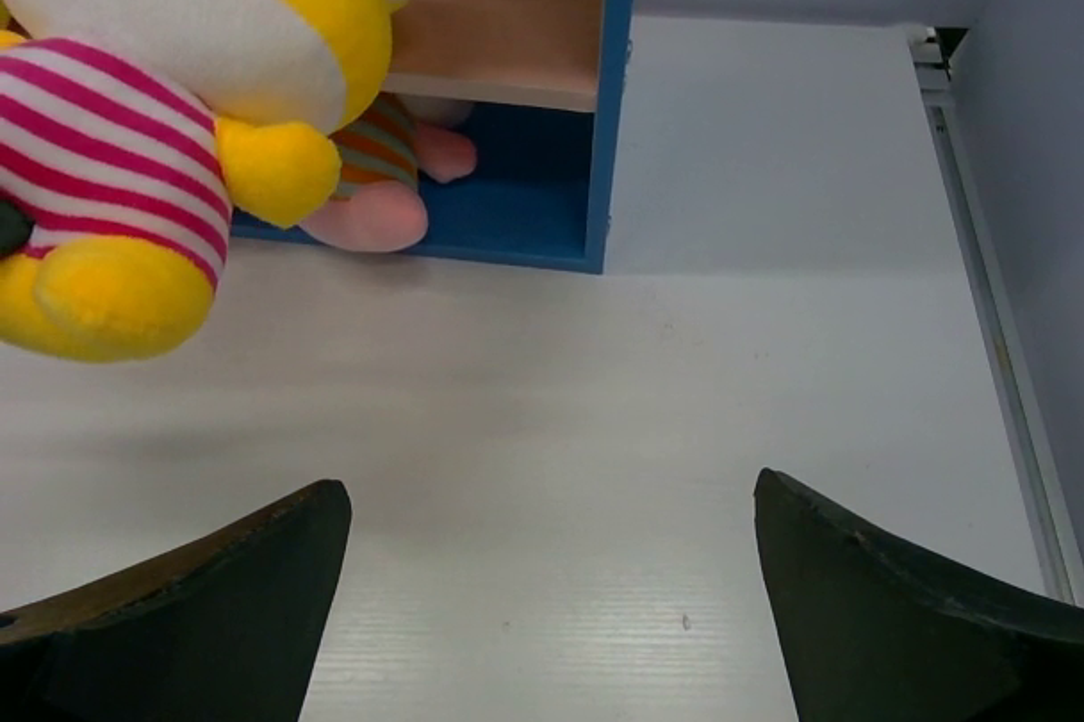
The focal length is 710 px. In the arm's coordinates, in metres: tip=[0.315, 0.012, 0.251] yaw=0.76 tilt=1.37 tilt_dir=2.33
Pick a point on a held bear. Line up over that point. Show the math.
Held bear: at (161, 164)
Going straight down, the gripper lands at: (556, 656)
Offset right in the image ≈ -0.113 m
Offset up in the image ≈ 0.103 m
Image right, in the arm's axes = (cos(yaw), sin(yaw)) = (cos(0.76), sin(0.76)) = (0.725, 0.689)
Image up, in the arm's axes = (-sin(yaw), cos(yaw)) = (-0.689, 0.725)
Move = offset right × image right + offset up × image up = -0.113 × (0.725, 0.689) + 0.103 × (-0.689, 0.725) = (-0.153, -0.003) m
Goal = tip + move = (0.315, 0.012) + (-0.153, -0.003) = (0.162, 0.009) m
Length of the move = √((-0.153)² + (-0.003)²) = 0.153 m
Lined up to begin with (within 0.02 m)? 0.153 ≥ 0.02, so no
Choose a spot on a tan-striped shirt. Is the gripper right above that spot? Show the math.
Tan-striped shirt: at (375, 173)
Going straight down, the gripper lands at: (556, 656)
Offset right in the image ≈ -0.101 m
Offset up in the image ≈ 0.244 m
Image right, in the arm's axes = (cos(yaw), sin(yaw)) = (cos(0.76), sin(0.76)) = (0.725, 0.689)
Image up, in the arm's axes = (-sin(yaw), cos(yaw)) = (-0.689, 0.725)
Move = offset right × image right + offset up × image up = -0.101 × (0.725, 0.689) + 0.244 × (-0.689, 0.725) = (-0.241, 0.107) m
Goal = tip + move = (0.315, 0.012) + (-0.241, 0.107) = (0.074, 0.119) m
Length of the move = √((-0.241)² + 0.107²) = 0.264 m
Lined up (within 0.02 m)? 0.264 ≥ 0.02, so no
